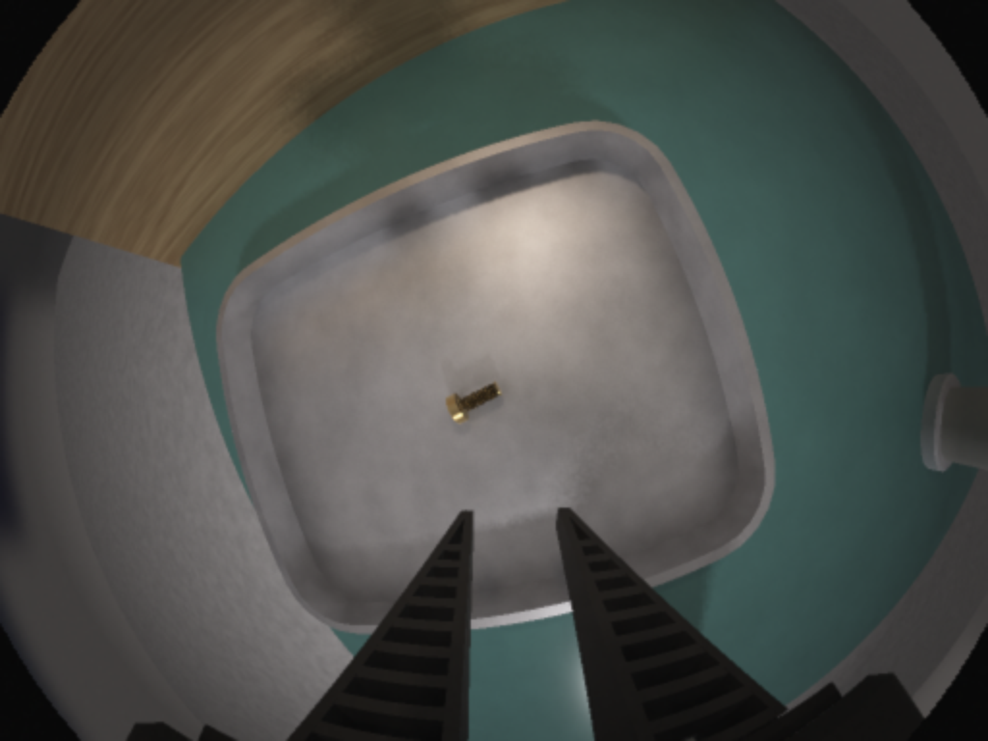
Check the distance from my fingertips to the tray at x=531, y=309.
Approx. 10.4 centimeters.
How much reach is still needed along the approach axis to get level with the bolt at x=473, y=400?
Approx. 5.8 centimeters.
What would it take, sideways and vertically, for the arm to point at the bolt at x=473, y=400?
1.7 centimeters left, 2.5 centimeters up.
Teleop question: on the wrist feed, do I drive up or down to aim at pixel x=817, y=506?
Down.
